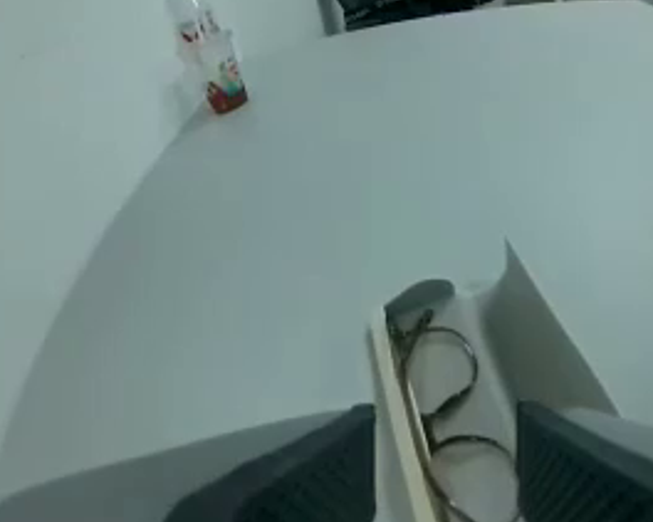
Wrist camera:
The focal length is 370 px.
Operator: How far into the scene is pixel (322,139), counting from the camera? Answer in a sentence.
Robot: The camera is 476 mm from pixel (322,139).
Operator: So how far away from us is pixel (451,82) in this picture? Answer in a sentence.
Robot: It's 489 mm away.
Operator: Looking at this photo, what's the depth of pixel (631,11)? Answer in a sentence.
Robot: That's 532 mm.
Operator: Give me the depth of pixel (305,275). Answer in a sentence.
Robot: Its depth is about 323 mm.
